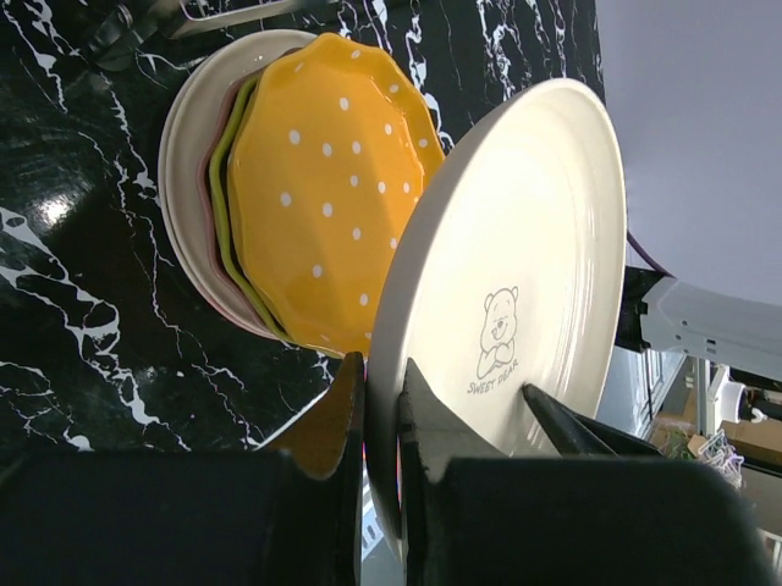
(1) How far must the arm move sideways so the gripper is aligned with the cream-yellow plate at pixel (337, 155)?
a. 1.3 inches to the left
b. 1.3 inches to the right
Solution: a.
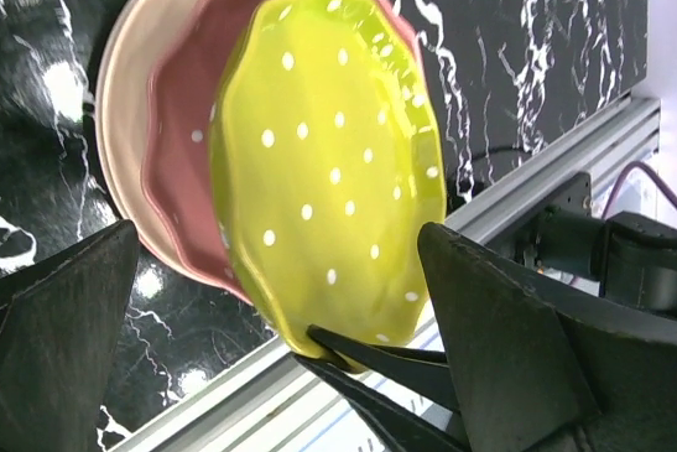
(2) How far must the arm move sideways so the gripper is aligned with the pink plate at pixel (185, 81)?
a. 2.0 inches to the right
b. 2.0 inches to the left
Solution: b.
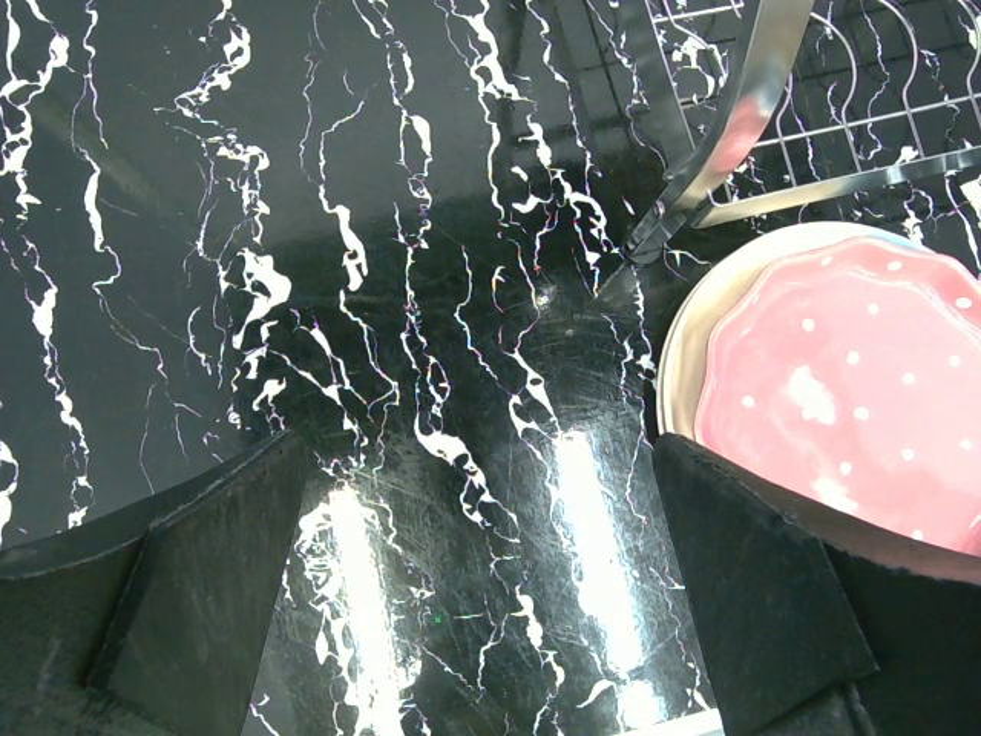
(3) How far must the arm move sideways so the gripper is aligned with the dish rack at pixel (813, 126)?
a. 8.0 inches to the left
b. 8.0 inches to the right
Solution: b.
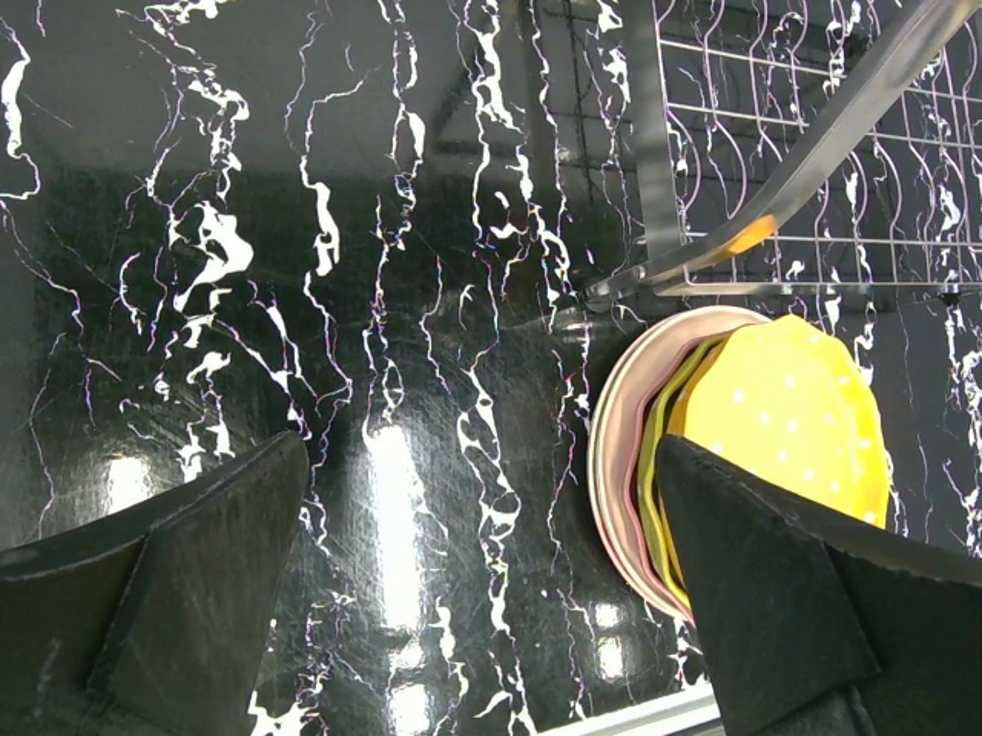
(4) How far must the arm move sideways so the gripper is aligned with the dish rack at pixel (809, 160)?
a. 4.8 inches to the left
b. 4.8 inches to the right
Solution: b.
